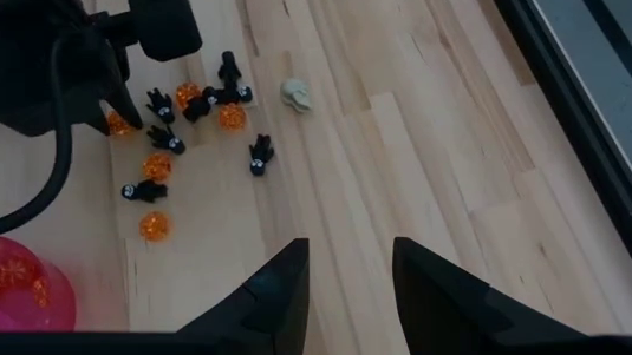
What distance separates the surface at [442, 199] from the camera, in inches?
12.6 inches

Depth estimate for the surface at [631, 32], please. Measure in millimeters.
1422 millimeters

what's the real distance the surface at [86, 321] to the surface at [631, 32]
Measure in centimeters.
185.3 centimeters

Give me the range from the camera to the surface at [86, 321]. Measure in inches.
11.2 inches

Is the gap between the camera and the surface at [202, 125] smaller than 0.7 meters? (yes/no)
Yes

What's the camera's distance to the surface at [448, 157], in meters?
0.334 meters

